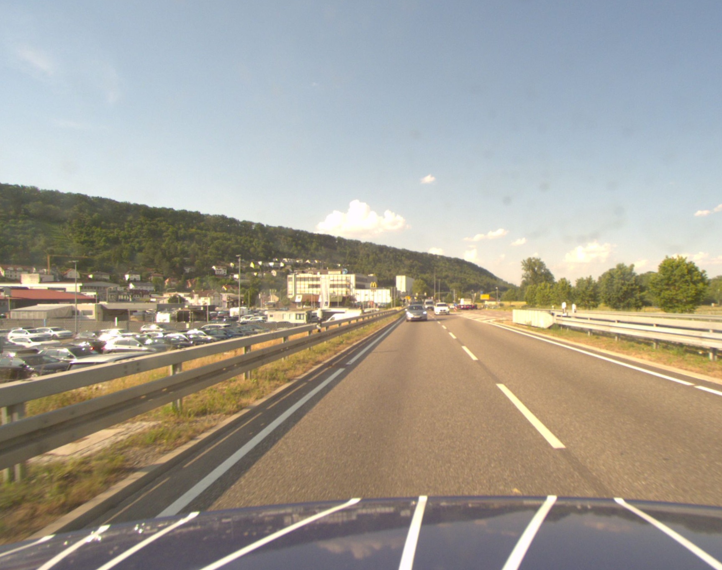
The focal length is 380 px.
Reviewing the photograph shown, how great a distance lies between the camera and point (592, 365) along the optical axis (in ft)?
30.5

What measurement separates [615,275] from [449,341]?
6029cm

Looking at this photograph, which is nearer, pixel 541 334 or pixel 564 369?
pixel 564 369

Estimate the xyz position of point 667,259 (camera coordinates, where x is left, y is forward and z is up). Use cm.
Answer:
(-4161, 4563, 356)

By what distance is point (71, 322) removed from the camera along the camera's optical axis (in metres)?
64.4

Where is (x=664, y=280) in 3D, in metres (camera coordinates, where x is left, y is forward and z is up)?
(-40.75, 45.09, 0.74)

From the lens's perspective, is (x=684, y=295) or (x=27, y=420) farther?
(x=684, y=295)

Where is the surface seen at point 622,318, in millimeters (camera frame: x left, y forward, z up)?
(-28960, 37799, -3655)

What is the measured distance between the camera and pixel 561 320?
15581 millimetres

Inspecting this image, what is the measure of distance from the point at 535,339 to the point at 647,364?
6.70 m

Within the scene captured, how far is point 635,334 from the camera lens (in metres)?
10.6

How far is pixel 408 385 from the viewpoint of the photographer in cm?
744

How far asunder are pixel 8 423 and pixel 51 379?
24.0 meters

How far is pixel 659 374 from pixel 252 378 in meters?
8.64

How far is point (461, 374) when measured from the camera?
9139 mm

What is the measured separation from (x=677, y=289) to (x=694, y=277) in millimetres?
2585

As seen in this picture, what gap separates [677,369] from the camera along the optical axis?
7.81 meters

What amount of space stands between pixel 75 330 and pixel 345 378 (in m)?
68.9

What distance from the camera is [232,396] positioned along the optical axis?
22.4 ft

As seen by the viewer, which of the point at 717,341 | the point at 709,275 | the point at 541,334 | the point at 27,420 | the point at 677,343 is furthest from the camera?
the point at 709,275

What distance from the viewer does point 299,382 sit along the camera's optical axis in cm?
797

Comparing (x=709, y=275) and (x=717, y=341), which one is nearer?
(x=717, y=341)

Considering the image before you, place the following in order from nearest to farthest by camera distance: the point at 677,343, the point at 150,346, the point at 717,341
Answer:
the point at 717,341 < the point at 677,343 < the point at 150,346
